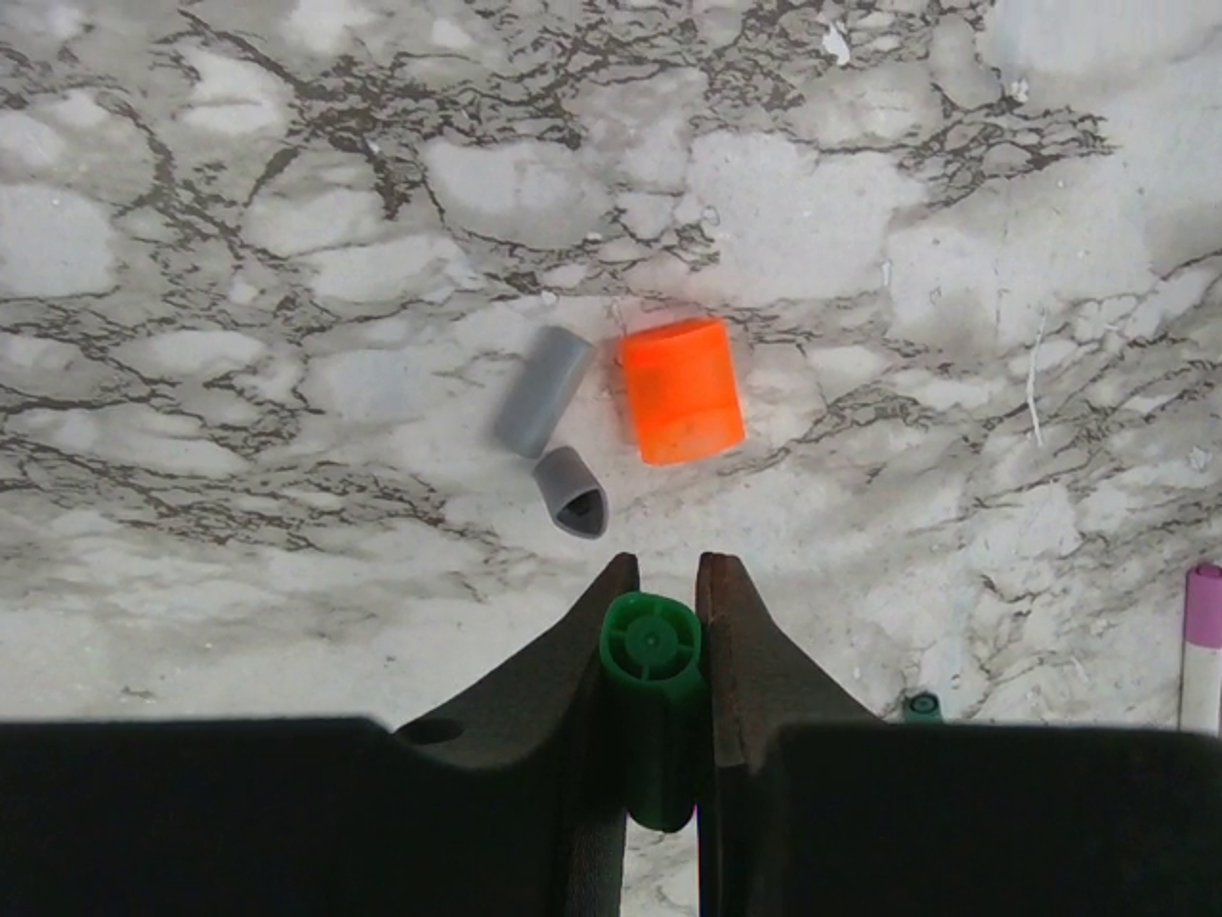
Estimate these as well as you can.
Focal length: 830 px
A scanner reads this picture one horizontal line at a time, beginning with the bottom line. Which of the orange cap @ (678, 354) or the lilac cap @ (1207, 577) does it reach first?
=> the lilac cap
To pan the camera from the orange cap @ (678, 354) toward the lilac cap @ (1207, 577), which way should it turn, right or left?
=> right
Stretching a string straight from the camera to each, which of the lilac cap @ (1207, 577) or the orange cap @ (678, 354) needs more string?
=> the lilac cap
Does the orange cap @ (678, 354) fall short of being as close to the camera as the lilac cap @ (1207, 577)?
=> no
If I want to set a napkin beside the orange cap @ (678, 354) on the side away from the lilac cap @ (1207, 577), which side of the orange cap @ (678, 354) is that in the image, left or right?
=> left
